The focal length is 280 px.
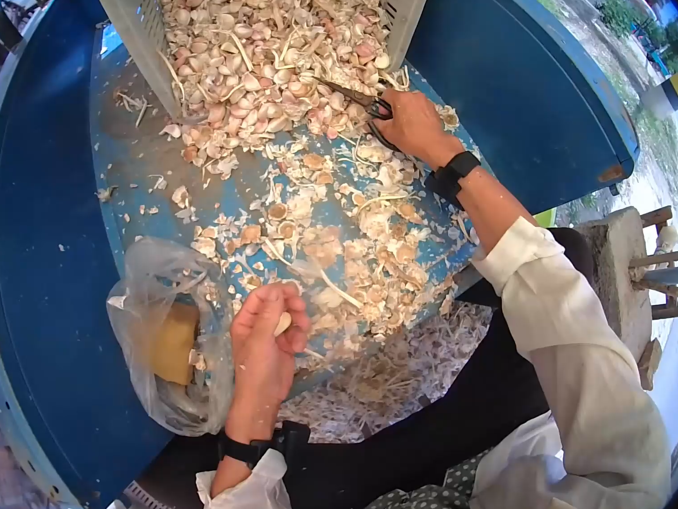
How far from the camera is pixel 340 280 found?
1.137ft

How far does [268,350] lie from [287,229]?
0.164 metres

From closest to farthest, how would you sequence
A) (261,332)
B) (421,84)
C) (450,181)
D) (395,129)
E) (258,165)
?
1. (261,332)
2. (450,181)
3. (395,129)
4. (258,165)
5. (421,84)

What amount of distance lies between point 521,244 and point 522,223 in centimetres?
2.1

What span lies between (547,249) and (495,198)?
0.258 ft

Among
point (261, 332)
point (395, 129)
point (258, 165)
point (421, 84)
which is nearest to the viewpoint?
point (261, 332)

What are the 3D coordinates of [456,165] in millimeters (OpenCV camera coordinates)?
(128, -95, 269)

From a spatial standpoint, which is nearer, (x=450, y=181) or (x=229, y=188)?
(x=450, y=181)

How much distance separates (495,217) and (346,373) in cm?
40.2

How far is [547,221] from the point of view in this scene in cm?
62.7

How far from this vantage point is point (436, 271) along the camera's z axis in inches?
14.17

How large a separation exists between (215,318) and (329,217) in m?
0.197

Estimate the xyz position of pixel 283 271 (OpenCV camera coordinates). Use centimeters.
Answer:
(-7.0, 2.1, 34.3)

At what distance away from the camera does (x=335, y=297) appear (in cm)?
33.3

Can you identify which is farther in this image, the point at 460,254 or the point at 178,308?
the point at 460,254

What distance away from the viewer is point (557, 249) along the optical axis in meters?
0.215

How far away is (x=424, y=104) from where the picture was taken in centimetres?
29.9

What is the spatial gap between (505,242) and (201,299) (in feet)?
1.145

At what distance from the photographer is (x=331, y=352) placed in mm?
314

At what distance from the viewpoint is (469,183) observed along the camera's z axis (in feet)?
0.891

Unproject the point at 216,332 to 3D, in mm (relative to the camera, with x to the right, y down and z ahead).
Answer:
(-157, 101, 322)

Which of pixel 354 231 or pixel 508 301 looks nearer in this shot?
pixel 508 301

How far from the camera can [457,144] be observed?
0.290 m
